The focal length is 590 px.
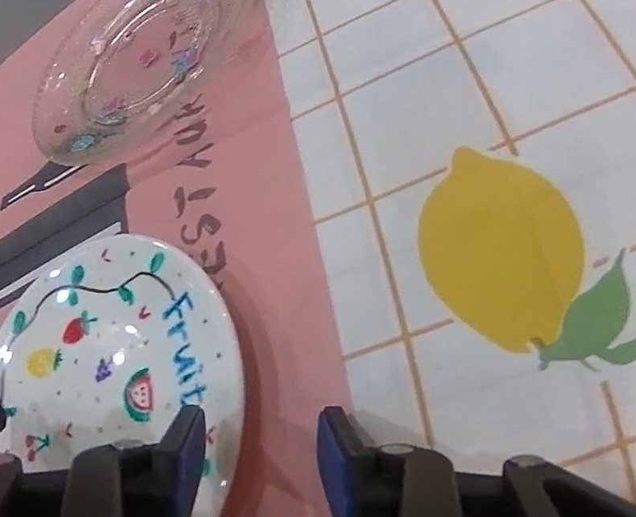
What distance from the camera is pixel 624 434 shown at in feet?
0.42

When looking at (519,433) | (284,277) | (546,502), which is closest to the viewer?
(546,502)

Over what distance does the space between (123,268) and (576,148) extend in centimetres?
16.3

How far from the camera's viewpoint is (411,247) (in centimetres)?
17.8

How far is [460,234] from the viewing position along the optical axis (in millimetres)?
172

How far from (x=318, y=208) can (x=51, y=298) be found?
12.0 cm

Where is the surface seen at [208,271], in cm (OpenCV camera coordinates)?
(-3.9, 0.4, 21.0)

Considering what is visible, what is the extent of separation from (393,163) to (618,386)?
9.9 centimetres

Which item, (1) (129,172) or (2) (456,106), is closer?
(2) (456,106)

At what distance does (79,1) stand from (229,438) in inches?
13.50

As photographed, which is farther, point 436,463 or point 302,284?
point 302,284

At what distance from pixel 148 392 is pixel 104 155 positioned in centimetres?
12.5

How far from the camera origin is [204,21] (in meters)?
0.28

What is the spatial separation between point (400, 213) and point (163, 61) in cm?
16.0

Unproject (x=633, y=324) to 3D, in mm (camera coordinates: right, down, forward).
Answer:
(82, 16, 139)

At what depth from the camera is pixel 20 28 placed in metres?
1.27

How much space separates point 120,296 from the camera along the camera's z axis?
21.5cm

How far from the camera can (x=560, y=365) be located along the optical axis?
5.68 inches

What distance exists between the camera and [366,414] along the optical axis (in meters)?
0.16

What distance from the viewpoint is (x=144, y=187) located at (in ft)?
0.81

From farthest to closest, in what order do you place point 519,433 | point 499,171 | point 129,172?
point 129,172, point 499,171, point 519,433

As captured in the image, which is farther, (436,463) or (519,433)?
(519,433)

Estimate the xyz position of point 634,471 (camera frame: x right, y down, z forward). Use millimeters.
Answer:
(78, 50, 125)
